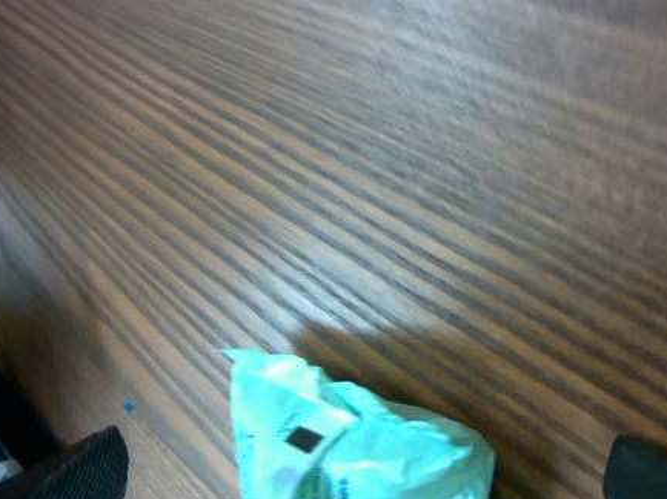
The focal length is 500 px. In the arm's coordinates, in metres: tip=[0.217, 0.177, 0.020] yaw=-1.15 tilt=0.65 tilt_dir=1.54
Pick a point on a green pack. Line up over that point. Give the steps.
Green pack: at (365, 473)
Going straight down, the gripper lands at: (407, 425)
Error right in the image ≈ -0.005 m
Error up in the image ≈ -0.009 m
Image right, in the arm's axes = (cos(yaw), sin(yaw)) = (cos(-1.15), sin(-1.15)) = (0.408, -0.913)
Image up, in the arm's axes = (-sin(yaw), cos(yaw)) = (0.913, 0.408)
Move = error right × image right + error up × image up = -0.005 × (0.408, -0.913) + (-0.009) × (0.913, 0.408) = (-0.010, 0.001) m
Target = tip + move = (0.217, 0.177) + (-0.010, 0.001) = (0.207, 0.178) m
Distance to move = √((-0.010)² + 0.001²) = 0.010 m
Lined up before moving (within 0.02 m)? 0.010 < 0.02, so yes
